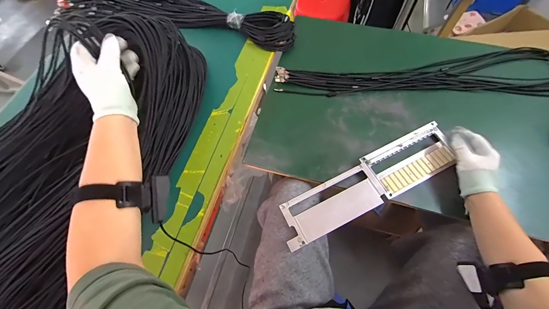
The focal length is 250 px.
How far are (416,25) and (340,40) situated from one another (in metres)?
1.00

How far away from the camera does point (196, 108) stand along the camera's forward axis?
1.870 feet

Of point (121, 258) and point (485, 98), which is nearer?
point (121, 258)

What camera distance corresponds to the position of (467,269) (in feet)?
1.38

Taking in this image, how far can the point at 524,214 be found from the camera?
599mm

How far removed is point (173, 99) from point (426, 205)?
55.1 cm

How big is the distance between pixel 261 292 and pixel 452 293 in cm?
35.3

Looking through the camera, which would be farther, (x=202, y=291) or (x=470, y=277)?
(x=202, y=291)

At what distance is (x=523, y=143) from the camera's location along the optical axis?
1.904 ft

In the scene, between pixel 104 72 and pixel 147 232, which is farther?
pixel 147 232

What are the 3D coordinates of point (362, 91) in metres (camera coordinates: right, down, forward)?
(0.218, -0.156, 0.615)

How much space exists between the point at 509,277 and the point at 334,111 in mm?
424

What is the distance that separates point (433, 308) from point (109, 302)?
525 mm

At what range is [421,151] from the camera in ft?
1.75

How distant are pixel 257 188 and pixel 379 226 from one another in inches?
24.96

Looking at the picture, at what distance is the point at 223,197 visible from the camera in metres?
0.89

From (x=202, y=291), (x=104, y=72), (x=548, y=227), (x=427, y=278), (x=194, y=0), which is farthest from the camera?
(x=202, y=291)

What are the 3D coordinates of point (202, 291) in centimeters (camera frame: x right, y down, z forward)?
(-31.8, 60.6, 109.7)

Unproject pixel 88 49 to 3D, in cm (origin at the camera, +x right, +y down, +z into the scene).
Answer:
(-27.1, -15.2, 36.2)

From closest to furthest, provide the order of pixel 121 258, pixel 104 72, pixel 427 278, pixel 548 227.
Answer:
1. pixel 121 258
2. pixel 104 72
3. pixel 427 278
4. pixel 548 227

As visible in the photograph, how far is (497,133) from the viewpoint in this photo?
1.987ft

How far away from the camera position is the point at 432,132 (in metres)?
0.56

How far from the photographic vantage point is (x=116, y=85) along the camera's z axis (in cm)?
35.1
